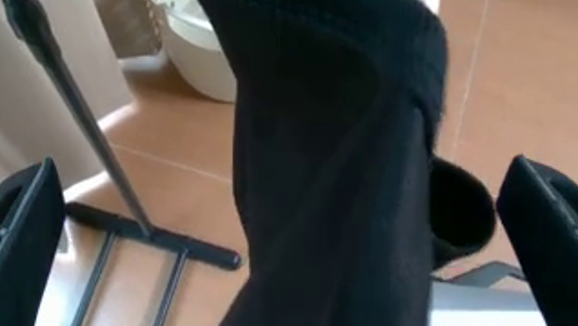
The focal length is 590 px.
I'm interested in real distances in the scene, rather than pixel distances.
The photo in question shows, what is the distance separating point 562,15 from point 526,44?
125 mm

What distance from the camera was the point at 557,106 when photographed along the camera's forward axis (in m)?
1.431

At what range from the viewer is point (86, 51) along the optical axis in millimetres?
1059

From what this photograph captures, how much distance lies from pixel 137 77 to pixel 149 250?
1.427 ft

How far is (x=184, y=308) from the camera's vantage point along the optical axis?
48.15 inches

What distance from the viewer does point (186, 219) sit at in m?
1.298

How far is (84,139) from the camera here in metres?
1.154

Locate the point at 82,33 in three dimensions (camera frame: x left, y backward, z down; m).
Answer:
(0.359, -1.015, -0.224)

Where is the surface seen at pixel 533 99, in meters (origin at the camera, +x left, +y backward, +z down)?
(-0.567, -1.438, -0.146)

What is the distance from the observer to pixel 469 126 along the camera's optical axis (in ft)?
4.622

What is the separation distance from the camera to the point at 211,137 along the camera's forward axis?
1.374 meters

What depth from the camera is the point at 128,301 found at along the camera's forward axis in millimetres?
1219

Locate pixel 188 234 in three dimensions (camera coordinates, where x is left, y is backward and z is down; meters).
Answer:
(0.224, -1.284, 0.157)

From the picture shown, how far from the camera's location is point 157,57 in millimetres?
1447
